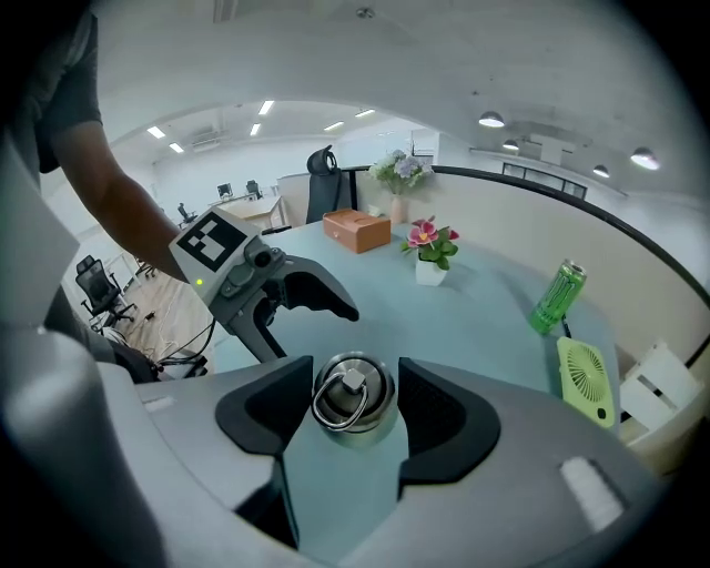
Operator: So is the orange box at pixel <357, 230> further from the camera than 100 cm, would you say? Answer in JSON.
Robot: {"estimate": false}
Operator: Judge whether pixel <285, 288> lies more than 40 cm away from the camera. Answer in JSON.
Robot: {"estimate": false}
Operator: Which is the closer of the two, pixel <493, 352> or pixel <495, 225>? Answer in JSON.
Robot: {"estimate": "pixel <493, 352>"}
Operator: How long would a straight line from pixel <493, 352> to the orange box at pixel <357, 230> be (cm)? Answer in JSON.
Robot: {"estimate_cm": 44.8}
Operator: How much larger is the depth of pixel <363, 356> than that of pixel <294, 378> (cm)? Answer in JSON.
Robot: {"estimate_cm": 4.8}
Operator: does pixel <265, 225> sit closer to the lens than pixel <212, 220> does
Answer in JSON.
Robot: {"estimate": false}
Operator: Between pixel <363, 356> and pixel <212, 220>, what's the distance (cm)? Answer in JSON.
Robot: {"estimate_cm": 19.5}
